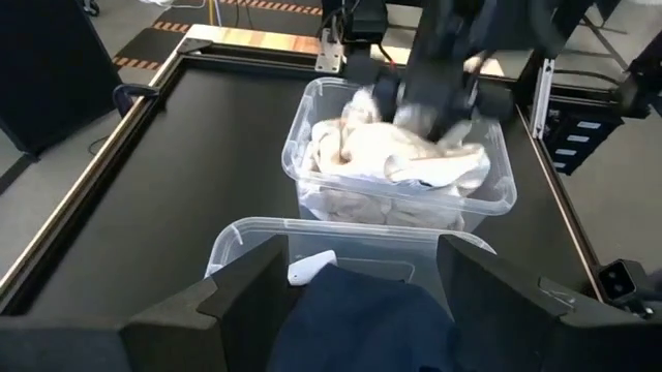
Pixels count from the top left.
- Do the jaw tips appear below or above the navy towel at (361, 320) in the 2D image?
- above
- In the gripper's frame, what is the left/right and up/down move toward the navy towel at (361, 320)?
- right: 1.3 cm; down: 15.3 cm
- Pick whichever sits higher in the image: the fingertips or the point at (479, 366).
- the fingertips
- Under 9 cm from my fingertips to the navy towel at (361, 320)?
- nope
